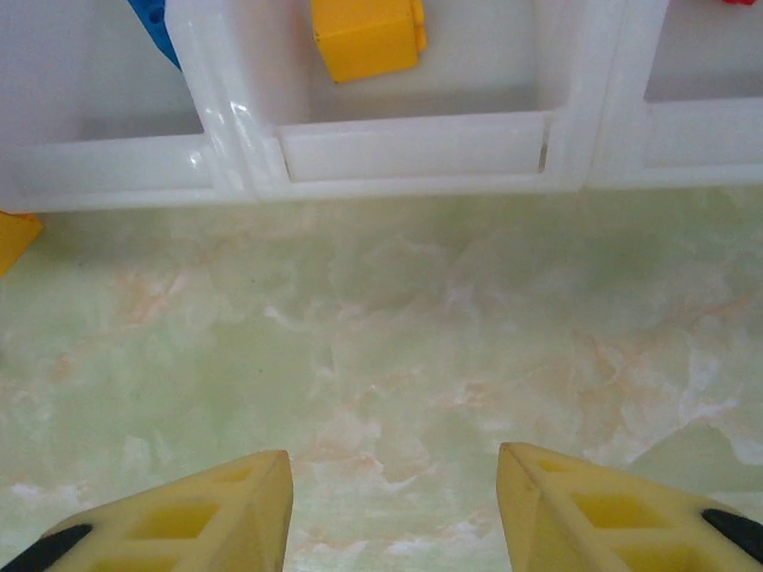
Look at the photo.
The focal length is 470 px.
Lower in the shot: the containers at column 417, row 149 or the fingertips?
The fingertips
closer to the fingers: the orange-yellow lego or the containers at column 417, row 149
Nearer: the containers
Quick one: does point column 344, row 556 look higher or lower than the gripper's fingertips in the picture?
Lower
